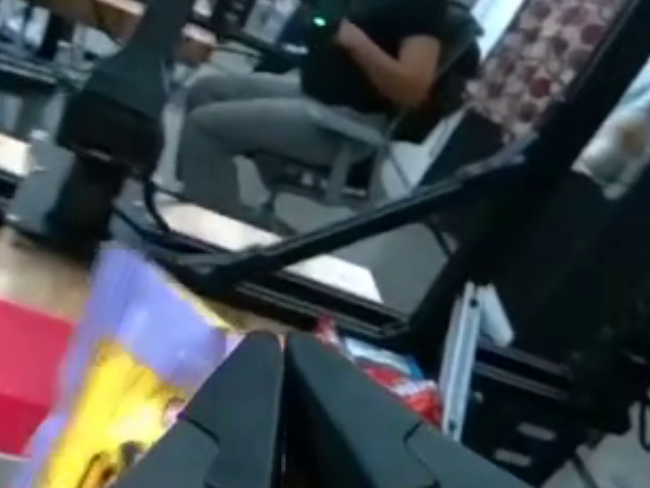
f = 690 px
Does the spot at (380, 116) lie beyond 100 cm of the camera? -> yes
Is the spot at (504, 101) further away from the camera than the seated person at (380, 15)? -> yes
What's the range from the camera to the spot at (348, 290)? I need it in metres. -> 0.775 m
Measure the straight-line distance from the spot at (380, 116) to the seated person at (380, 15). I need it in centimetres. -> 29.6 cm
